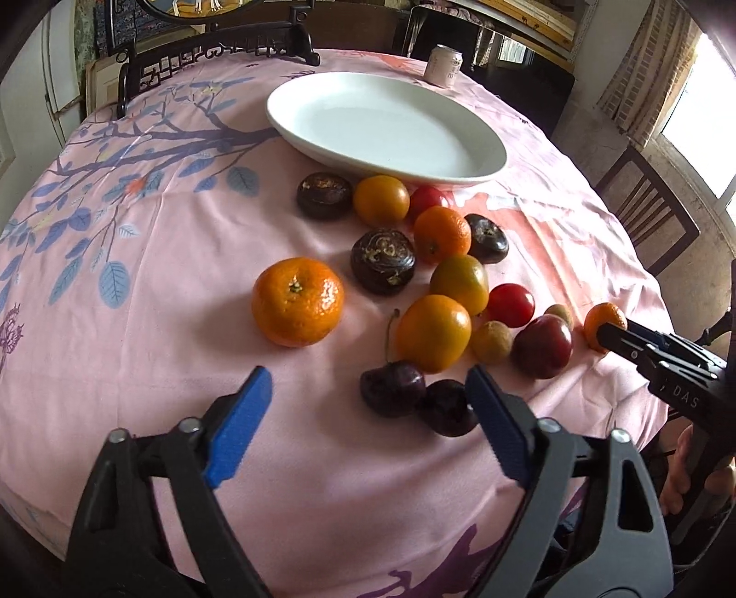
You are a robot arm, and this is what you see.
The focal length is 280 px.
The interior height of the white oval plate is 0.03m.
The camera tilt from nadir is 33°.
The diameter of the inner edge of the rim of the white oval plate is 0.24m.
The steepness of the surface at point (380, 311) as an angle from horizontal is 0°.
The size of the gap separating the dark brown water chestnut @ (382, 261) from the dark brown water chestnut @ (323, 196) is 0.03m.
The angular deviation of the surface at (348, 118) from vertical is 88°.
